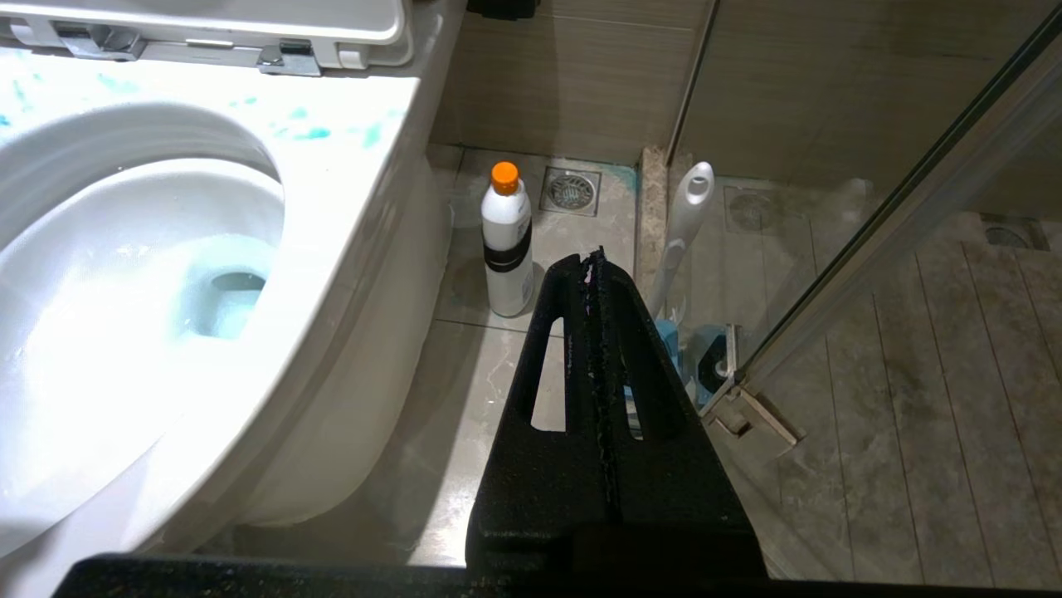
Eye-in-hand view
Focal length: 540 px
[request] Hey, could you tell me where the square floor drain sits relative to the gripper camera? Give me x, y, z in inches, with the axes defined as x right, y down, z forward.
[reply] (2.5, -7.7, 38.3)
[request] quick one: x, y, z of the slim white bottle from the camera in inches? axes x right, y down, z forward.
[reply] (-1.2, -4.3, 25.0)
